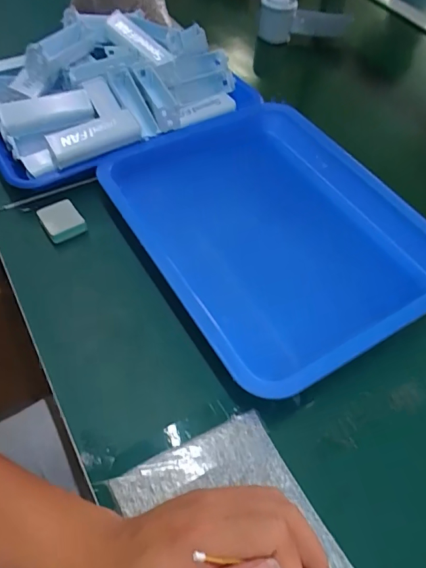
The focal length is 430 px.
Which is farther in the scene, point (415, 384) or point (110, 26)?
point (110, 26)

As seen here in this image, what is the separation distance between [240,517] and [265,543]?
20 millimetres

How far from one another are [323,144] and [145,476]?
1.323ft

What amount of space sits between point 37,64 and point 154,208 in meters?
0.218

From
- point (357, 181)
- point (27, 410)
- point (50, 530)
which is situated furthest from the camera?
point (27, 410)

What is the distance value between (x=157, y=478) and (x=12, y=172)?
1.217 feet

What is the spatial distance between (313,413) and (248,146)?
0.319 metres

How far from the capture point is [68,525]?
0.267 m

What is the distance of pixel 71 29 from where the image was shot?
58.9 centimetres

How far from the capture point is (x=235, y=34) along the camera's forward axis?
113.4cm

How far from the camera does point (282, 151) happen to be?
51.9 centimetres

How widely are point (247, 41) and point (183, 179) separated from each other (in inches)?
31.58

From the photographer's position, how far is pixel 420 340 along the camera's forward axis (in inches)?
14.79

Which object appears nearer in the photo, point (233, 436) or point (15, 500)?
point (15, 500)

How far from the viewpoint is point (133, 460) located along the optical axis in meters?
0.328

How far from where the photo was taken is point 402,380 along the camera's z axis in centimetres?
35.9

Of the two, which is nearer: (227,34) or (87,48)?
(87,48)

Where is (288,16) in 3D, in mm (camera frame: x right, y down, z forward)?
(127, -451, 740)

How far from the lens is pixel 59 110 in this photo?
0.539 metres

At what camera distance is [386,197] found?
47.6 centimetres

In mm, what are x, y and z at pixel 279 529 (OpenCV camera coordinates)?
(35, 130, 224)

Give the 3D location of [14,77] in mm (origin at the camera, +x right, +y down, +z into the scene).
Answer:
(-253, -263, 561)

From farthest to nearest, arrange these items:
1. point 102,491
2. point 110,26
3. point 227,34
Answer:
point 227,34, point 110,26, point 102,491
